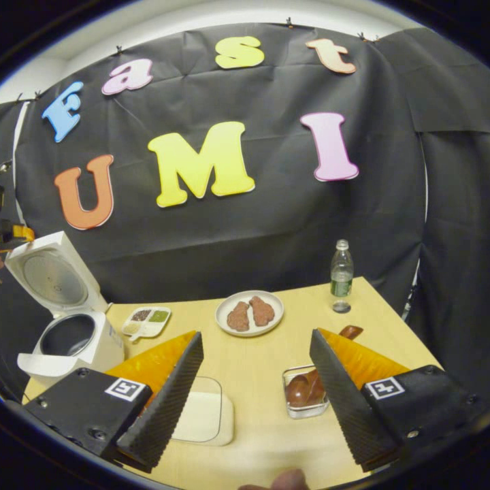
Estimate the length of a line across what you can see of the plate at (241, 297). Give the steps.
Actual span ≈ 21.0 cm
Edges: (215, 319), (283, 308)
Span in the image = √((283 - 215)² + (319 - 308)²) = 69 px
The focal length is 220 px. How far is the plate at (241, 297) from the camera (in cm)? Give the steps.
Depth = focal length × actual span / span in the image = 220 × 21.0 / 69 = 67.0 cm
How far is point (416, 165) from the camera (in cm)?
70.9
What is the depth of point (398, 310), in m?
0.966
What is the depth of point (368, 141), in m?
0.695
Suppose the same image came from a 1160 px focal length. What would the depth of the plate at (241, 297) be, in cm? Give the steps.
Depth = focal length × actual span / span in the image = 1160 × 21.0 / 69 = 353.0 cm
